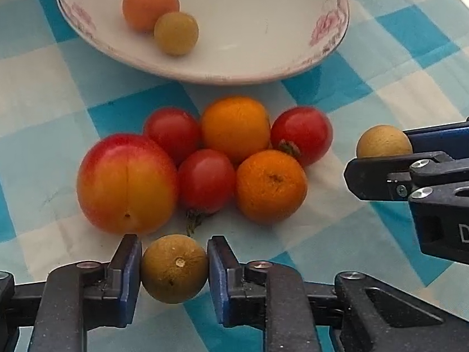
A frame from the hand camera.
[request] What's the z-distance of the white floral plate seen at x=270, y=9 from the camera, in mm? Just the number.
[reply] 266
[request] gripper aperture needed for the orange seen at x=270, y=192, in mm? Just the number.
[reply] 32
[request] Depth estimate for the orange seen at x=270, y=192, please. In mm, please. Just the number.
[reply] 178
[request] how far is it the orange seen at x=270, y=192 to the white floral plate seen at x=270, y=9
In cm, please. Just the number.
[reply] 14
